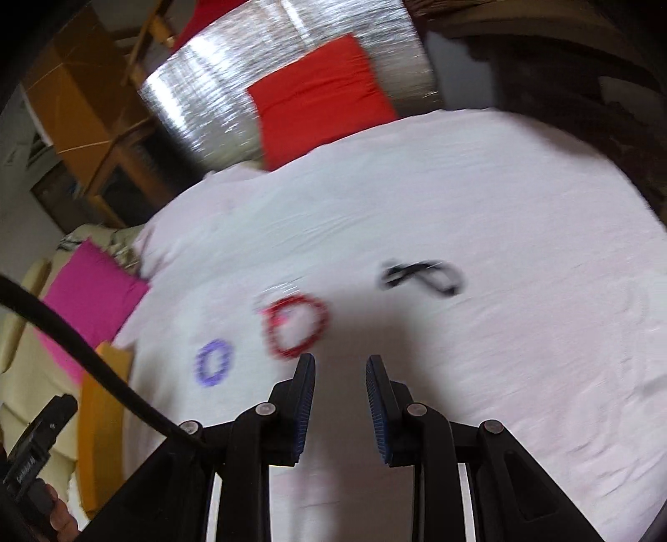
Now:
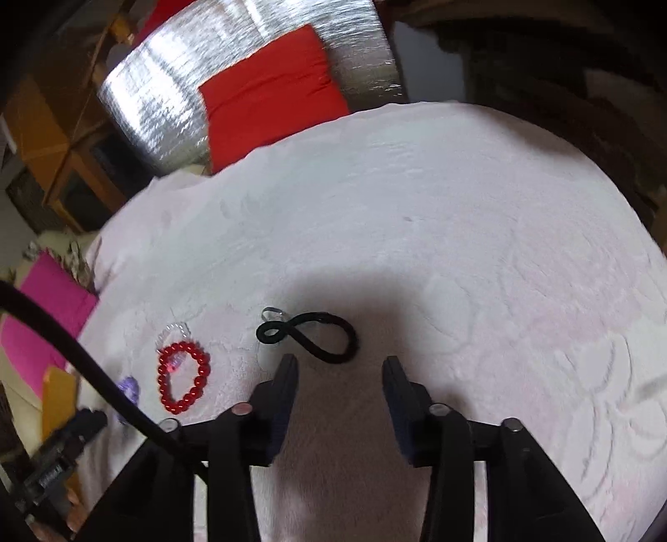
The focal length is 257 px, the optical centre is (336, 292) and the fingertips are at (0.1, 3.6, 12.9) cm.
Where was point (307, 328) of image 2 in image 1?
[425, 272]
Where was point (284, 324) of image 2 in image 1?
[404, 270]
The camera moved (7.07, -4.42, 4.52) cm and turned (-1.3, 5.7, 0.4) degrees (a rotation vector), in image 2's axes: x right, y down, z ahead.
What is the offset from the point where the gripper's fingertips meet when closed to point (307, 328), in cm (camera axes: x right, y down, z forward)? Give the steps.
Match in image 1: (425, 272)
Lens distortion: small
With the camera's turn undone = (425, 272) rotated by (1.3, -5.7, -0.4) degrees = (397, 266)
Shift in x = 397 - 307 = 90 px
Pixels from centre = 397 - 336 = 61 px
Depth = (focal length * move right - pixels from centre * move ahead) / shift = (257 * 7.07 - 61 * 4.52) / 90 = (1816.99 - 275.72) / 90 = 1541.27 / 90 = 17.1 cm
Right of the camera = (x - centre x) * depth / focal length = (307 - 336) * 17.1 / 257 = -1.9 cm
Down from the camera = (y - centre y) * depth / focal length = (328 - 292) * 17.1 / 257 = 2.4 cm
Offset = (right, down, depth) - fingertips = (-1.9, 2.4, 17.1) - (0.1, 3.6, 12.9) = (-2.0, -1.2, 4.2) cm
Between the fingers? no
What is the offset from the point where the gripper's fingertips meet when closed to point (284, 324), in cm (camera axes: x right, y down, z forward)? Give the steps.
Match in image 1: (404, 270)
Lens distortion: small
With the camera's turn undone = (404, 270) rotated by (1.3, -5.7, -0.4) degrees = (377, 264)
Shift in x = 377 - 284 = 93 px
Pixels from centre = 377 - 336 = 41 px
Depth = (focal length * move right - pixels from centre * move ahead) / shift = (257 * 7.07 - 41 * 4.52) / 93 = (1816.99 - 185.32) / 93 = 1631.67 / 93 = 17.5 cm
Right of the camera = (x - centre x) * depth / focal length = (284 - 336) * 17.5 / 257 = -3.5 cm
Down from the camera = (y - centre y) * depth / focal length = (324 - 292) * 17.5 / 257 = 2.2 cm
Offset = (right, down, depth) - fingertips = (-3.5, 2.2, 17.5) - (0.1, 3.6, 12.9) = (-3.6, -1.4, 4.6) cm
Between the fingers? no
